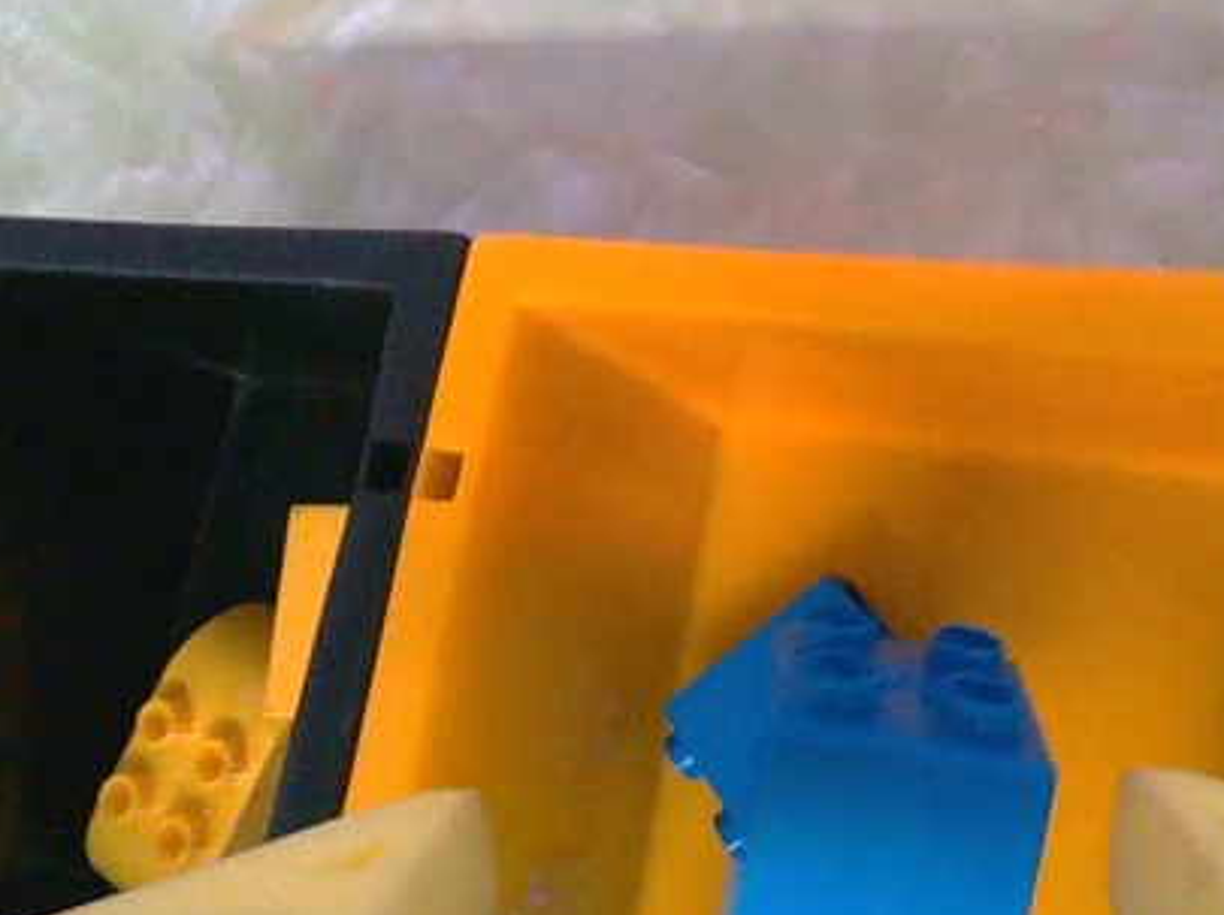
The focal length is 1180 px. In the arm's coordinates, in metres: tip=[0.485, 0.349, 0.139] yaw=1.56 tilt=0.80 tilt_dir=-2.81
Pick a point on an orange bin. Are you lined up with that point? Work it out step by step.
Orange bin: at (1128, 472)
Going straight down, the gripper lands at: (1028, 789)
Error right in the picture: about 0.022 m
Error up in the picture: about 0.051 m
Picture right, in the arm's axes = (cos(yaw), sin(yaw)) = (cos(1.56), sin(1.56)) = (0.011, 1.000)
Picture up, in the arm's axes = (-sin(yaw), cos(yaw)) = (-1.000, 0.011)
Move = error right * picture right + error up * picture up = 0.022 * (0.011, 1.000) + 0.051 * (-1.000, 0.011) = (-0.051, 0.023) m
New position = tip + move = (0.485, 0.349) + (-0.051, 0.023) = (0.434, 0.372) m
Length of the move = sqrt((-0.051)^2 + 0.023^2) = 0.056 m
Lined up (within 0.02 m)? 0.056 >= 0.02, so no
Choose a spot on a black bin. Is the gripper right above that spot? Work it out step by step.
Black bin: at (89, 418)
Going straight down, the gripper lands at: (1028, 789)
Error right in the picture: about -0.175 m
Error up in the picture: about 0.074 m
Picture right, in the arm's axes = (cos(yaw), sin(yaw)) = (cos(1.56), sin(1.56)) = (0.011, 1.000)
Picture up, in the arm's axes = (-sin(yaw), cos(yaw)) = (-1.000, 0.011)
Move = error right * picture right + error up * picture up = -0.175 * (0.011, 1.000) + 0.074 * (-1.000, 0.011) = (-0.076, -0.174) m
New position = tip + move = (0.485, 0.349) + (-0.076, -0.174) = (0.409, 0.175) m
Length of the move = sqrt((-0.076)^2 + (-0.174)^2) = 0.190 m
Lined up (within 0.02 m)? 0.190 >= 0.02, so no
